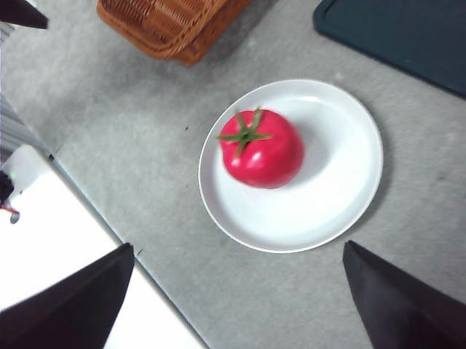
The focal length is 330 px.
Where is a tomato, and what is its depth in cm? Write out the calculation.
Position in the image: (263, 148)
Edges: (222, 158), (300, 139)
Size in the image = √((300 - 222)² + (158 - 139)²) = 80 px
Physical size ≈ 7.5 cm
Depth = focal length × physical size / size in the image = 330 × 7.5 / 80 = 30.9 cm
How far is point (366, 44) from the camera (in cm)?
34.8
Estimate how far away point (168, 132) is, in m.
0.419
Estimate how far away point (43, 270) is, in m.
0.419
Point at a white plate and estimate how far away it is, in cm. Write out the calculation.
Position in the image: (295, 217)
Edges: (199, 166), (381, 166)
Size in the image = 381 - 199 = 182 px
Physical size ≈ 18.5 cm
Depth = focal length × physical size / size in the image = 330 × 18.5 / 182 = 33.5 cm
